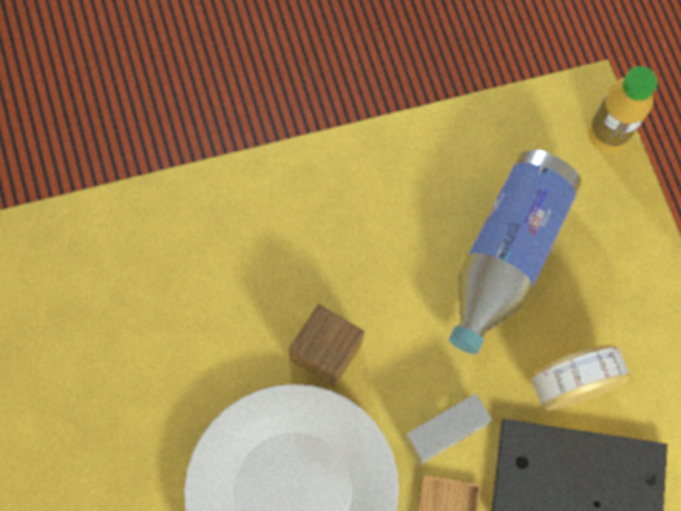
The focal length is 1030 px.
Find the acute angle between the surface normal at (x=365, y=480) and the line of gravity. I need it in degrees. 25
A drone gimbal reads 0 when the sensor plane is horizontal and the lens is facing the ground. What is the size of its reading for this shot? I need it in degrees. 19
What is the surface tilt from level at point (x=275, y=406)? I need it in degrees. 30
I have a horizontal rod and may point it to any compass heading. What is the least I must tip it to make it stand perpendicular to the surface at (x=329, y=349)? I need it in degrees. 90
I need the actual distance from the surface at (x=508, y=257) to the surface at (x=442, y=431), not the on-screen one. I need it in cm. 17.0
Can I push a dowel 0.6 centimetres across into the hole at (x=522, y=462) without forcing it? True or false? true
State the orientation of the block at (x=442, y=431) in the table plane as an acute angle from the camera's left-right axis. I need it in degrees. 30
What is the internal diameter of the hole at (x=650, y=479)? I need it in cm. 1.2
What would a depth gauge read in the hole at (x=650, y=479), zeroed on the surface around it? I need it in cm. 0.4
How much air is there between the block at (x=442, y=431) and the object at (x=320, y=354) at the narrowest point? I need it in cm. 8.0
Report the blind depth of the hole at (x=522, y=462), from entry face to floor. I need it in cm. 1.0
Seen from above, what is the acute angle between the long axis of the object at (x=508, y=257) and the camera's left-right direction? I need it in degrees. 63
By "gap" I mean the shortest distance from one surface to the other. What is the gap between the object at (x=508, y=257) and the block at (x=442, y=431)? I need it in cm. 3.9
